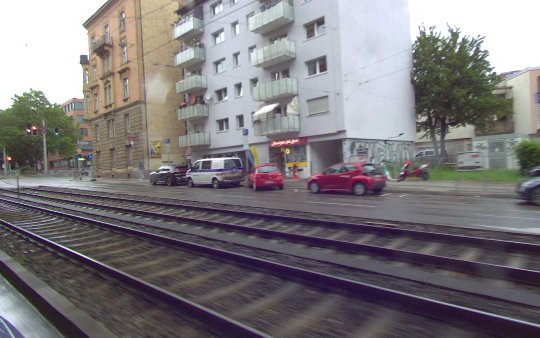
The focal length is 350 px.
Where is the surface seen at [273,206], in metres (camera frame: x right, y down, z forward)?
(0.21, 1.80, 16.84)

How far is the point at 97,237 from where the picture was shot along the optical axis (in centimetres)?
1109

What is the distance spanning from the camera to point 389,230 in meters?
9.45

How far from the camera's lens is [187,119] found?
3382 cm

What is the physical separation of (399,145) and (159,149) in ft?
79.8

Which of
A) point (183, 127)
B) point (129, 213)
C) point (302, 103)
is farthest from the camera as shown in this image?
point (183, 127)

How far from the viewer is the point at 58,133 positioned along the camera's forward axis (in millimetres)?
75472

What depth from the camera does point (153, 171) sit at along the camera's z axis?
3684cm

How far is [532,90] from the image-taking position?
1401 inches

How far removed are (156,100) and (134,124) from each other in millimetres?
3421

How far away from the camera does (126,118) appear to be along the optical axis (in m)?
38.0

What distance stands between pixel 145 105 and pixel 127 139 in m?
4.84

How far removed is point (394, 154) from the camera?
92.9 ft

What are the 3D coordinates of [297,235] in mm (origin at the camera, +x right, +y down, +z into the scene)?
(776, 1788, 9532)

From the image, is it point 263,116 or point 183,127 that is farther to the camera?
point 183,127

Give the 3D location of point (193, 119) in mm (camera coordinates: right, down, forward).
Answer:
(-7200, -4570, 33135)

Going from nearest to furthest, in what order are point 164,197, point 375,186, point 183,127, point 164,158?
point 375,186 < point 164,197 < point 183,127 < point 164,158

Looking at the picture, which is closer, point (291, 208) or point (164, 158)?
point (291, 208)

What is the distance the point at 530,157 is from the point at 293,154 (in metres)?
15.1

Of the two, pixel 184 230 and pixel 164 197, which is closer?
pixel 184 230

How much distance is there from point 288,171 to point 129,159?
20603 millimetres

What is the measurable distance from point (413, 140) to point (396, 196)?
51.4 ft

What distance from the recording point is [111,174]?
138 ft
